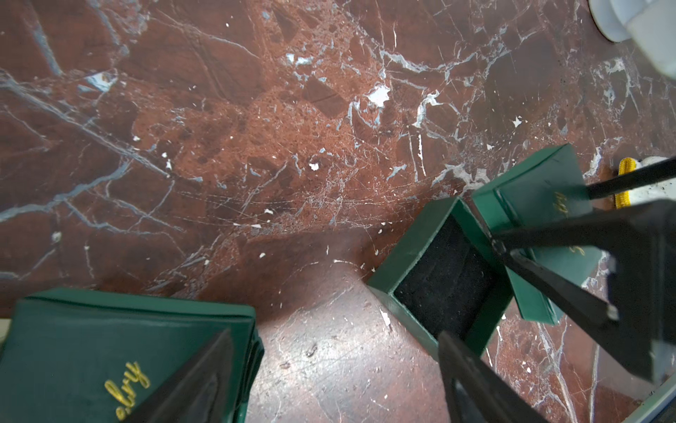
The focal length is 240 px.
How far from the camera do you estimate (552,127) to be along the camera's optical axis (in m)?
0.259

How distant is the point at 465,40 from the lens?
0.741 ft

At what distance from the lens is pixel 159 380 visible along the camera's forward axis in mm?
98

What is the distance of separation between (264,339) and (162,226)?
0.279 feet

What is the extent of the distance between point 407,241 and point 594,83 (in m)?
0.346

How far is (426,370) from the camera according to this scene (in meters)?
0.179

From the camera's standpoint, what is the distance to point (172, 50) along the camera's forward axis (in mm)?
142

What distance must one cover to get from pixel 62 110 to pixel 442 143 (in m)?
0.247

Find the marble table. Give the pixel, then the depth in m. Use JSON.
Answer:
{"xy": [256, 146], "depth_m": 0.153}

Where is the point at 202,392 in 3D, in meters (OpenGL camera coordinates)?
(-0.044, -0.056, -0.077)

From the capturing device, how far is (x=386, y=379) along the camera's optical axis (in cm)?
16.8

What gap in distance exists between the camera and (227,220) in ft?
0.470

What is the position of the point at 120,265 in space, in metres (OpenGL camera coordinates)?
(-0.113, -0.027, -0.124)

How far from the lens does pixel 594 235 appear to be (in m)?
0.101

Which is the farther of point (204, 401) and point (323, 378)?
point (323, 378)

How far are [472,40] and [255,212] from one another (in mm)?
253

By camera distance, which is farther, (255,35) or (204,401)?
(255,35)

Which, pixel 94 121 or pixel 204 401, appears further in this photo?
pixel 94 121
